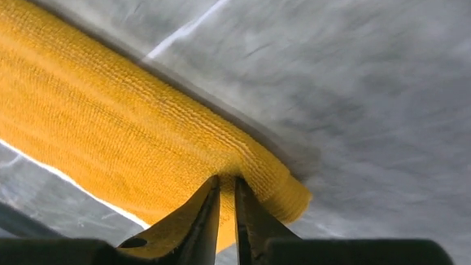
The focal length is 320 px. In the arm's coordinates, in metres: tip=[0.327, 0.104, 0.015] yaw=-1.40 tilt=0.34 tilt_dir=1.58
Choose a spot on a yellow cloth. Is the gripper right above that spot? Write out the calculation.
Yellow cloth: at (66, 100)
Going straight down, the gripper lands at: (226, 184)
Offset right in the picture ≈ -0.076 m
Offset up in the picture ≈ 0.030 m
Picture right, in the arm's axes = (cos(yaw), sin(yaw)) = (cos(-1.40), sin(-1.40)) = (0.170, -0.985)
Picture up, in the arm's axes = (-sin(yaw), cos(yaw)) = (0.985, 0.170)
Move = offset right × picture right + offset up × picture up = -0.076 × (0.170, -0.985) + 0.030 × (0.985, 0.170) = (0.017, 0.080) m
New position = tip + move = (0.327, 0.104) + (0.017, 0.080) = (0.344, 0.184) m
Distance to move = √(0.017² + 0.080²) = 0.082 m
Lined up (within 0.02 m)? 0.082 ≥ 0.02, so no
